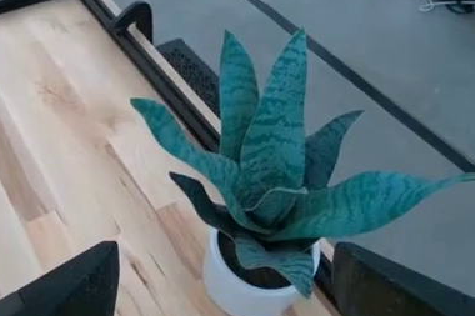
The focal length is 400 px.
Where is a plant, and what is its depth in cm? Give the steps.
Pixel: (273, 167)
Endpoints: (226, 34), (367, 231)
Size in the image = √((367 - 226)² + (231 - 34)²) = 242 px
Physical size ≈ 16.9 cm
Depth = focal length · physical size / size in the image = 400 · 16.9 / 242 = 27.9 cm
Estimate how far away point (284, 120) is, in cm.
29.4
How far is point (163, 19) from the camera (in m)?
2.008
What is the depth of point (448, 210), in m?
1.476
